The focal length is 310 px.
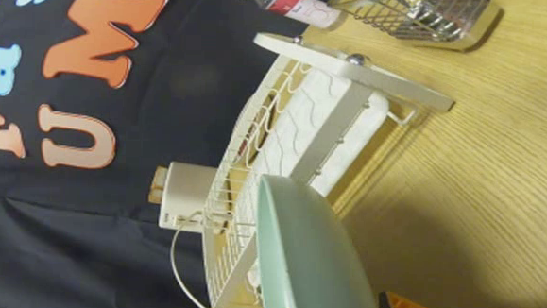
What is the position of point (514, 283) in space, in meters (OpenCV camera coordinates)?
(0.111, 0.069, 0.100)

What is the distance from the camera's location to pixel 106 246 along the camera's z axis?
1.044m

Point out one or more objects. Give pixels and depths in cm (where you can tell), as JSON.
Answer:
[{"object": "red label", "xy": [299, 6], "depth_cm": 43.5}, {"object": "cable", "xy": [173, 260]}, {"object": "white wire dish rack", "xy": [291, 132]}, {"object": "pale green plate", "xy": [317, 291]}, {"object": "small wire basket", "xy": [427, 4]}]

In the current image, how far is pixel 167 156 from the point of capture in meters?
0.945

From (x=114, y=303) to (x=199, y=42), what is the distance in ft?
3.351

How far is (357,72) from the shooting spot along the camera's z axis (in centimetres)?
16.2

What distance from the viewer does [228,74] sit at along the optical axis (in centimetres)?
77.1

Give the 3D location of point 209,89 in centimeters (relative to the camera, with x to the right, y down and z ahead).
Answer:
(-17.6, -19.7, 79.9)

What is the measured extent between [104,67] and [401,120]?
794mm

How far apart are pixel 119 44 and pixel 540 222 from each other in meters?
0.868

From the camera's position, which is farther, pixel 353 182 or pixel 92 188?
pixel 92 188

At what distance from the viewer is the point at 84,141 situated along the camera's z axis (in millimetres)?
868

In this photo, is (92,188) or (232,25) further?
(92,188)

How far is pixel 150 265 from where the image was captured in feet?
3.517

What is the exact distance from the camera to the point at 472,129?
153 mm

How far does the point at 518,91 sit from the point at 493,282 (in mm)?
121

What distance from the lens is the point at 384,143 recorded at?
23.5 centimetres
